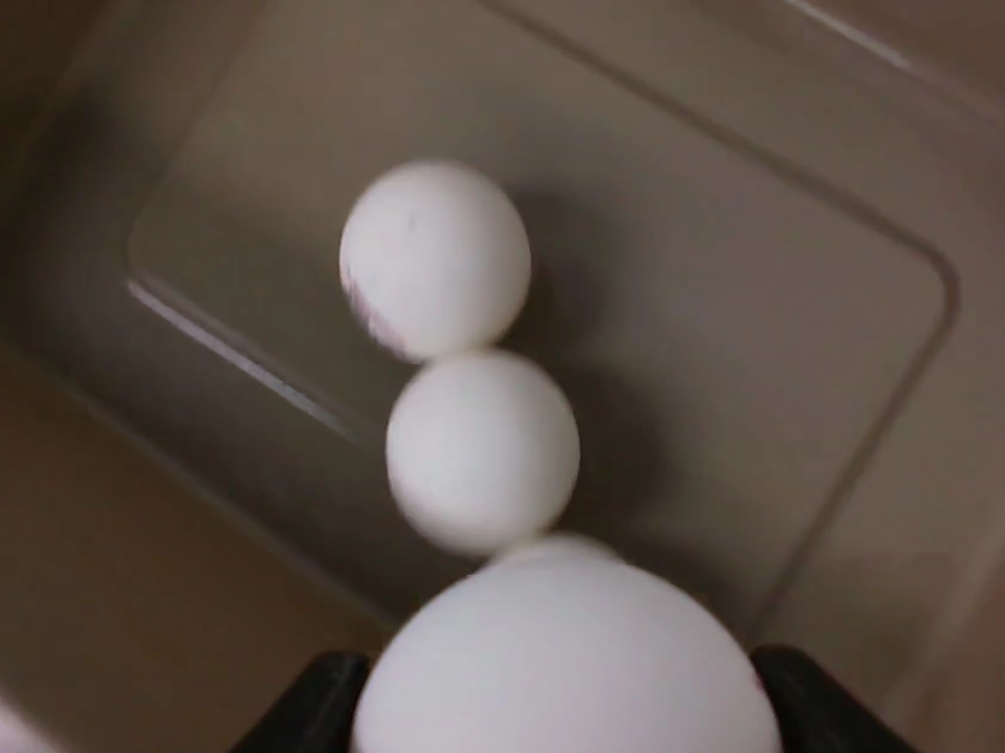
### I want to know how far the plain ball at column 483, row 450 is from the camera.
20.5 cm

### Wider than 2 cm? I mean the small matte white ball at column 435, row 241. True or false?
True

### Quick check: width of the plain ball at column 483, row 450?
3.8 cm

